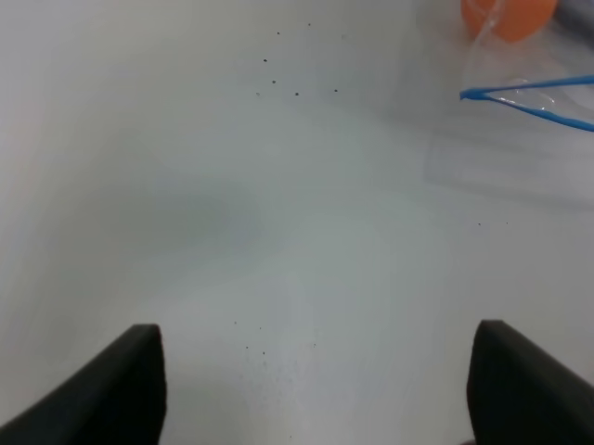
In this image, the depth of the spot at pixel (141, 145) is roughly 18 in.
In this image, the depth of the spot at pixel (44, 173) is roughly 17 in.
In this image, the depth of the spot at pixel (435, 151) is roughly 19 in.
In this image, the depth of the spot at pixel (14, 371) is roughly 14 in.
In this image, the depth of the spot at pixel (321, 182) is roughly 18 in.
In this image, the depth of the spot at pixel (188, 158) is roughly 18 in.
